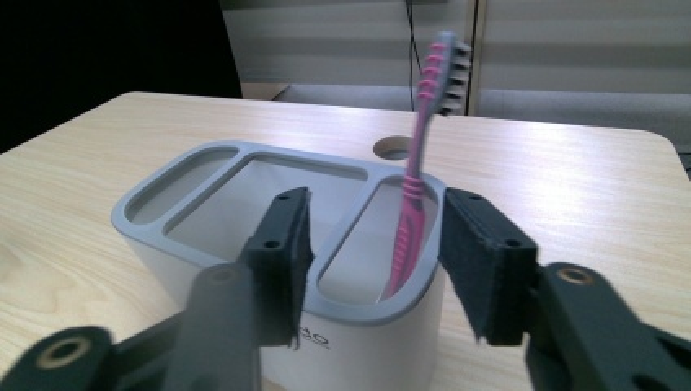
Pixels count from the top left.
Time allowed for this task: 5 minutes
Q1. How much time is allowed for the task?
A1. 5 minutes

Q2. Guess how far the surface at 96,111 is from the lens. (Unit: m) Reply in plain English.
A2. Its depth is about 0.598 m.

Q3. Can you tell me whether the surface at 510,52 or the pink toothbrush seen at 416,186 is closer to the camera? Reply in plain English.
A3. The pink toothbrush seen at 416,186.

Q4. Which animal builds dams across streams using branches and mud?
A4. The beaver

Q5. Depth reading at the grey-white holder seen at 246,214 in m? Reply in plain English.
A5. Somewhere near 0.224 m.

Q6. Tell me the distance between the surface at 432,30 and the grey-white holder seen at 246,214. (Unit: m) Reply in plain English.
A6. My estimate is 1.325 m.

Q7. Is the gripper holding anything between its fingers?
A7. No, its fingers are open

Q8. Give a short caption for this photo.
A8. Robot gripper near a toothbrush in a holder

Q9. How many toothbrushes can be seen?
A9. One

